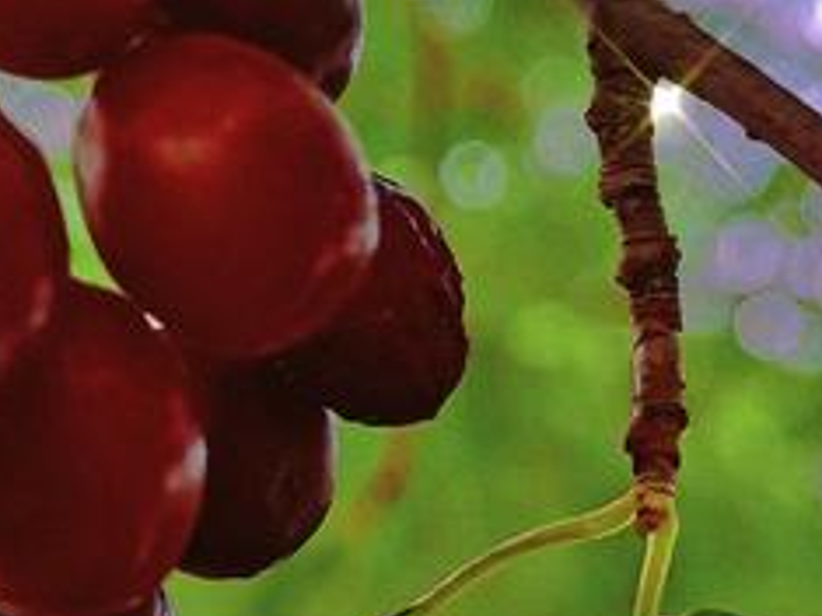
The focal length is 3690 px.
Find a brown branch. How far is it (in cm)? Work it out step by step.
Location: (641, 267)
Edges: (599, 29), (662, 512)
Apparent span = √((662 - 599)² + (512 - 29)²) = 487 px
True span ≈ 2.6 cm
Depth = focal length · true span / apparent span = 3690 · 2.6 / 487 = 19.7 cm
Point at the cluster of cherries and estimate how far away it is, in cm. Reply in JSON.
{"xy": [159, 162], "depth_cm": 16.7}
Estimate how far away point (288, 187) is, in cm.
16.7
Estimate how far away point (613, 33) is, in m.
0.200
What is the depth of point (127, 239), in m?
0.169
